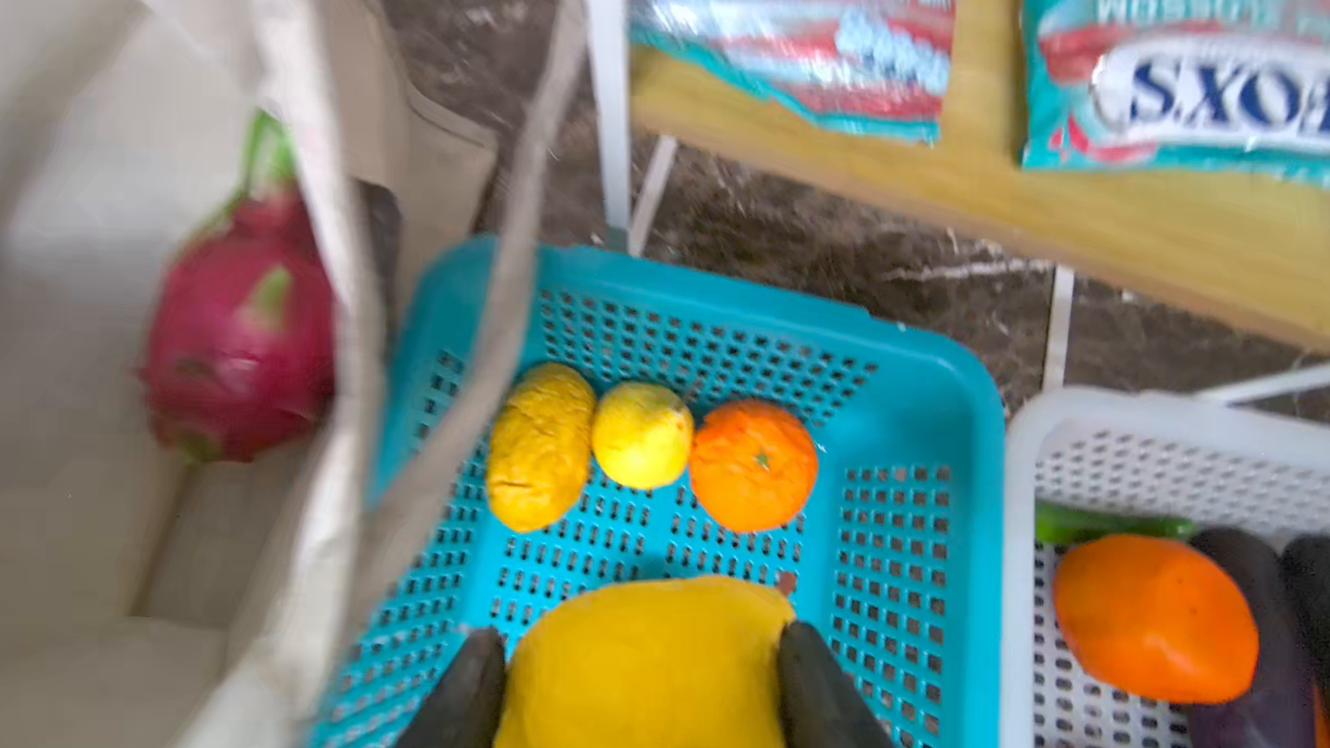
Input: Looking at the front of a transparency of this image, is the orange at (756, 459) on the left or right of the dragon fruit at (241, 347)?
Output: right
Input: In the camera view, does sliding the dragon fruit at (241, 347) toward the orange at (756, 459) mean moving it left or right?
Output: right
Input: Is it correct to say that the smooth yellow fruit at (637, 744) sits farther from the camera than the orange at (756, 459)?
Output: no
